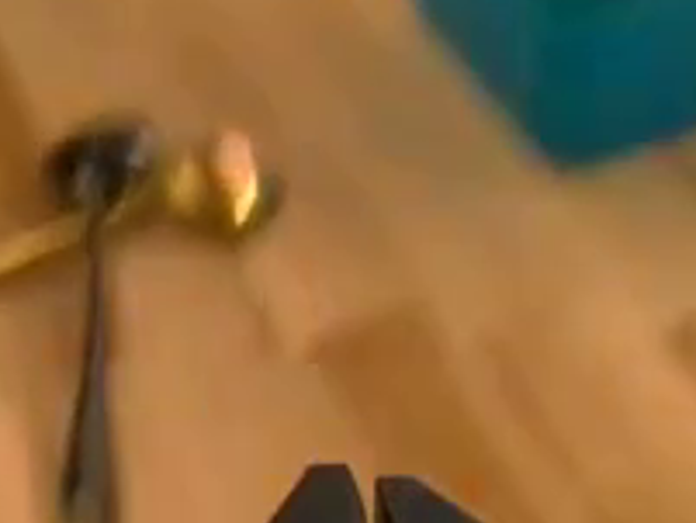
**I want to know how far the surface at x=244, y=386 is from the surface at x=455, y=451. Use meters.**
roughly 0.063 meters

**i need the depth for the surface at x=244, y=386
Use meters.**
roughly 0.319 meters

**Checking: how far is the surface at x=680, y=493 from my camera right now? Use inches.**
roughly 11.4 inches

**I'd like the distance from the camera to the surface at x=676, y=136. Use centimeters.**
roughly 37.5 centimeters

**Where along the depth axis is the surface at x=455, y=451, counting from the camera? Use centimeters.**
roughly 30.2 centimeters

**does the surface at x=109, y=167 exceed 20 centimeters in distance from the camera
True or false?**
true

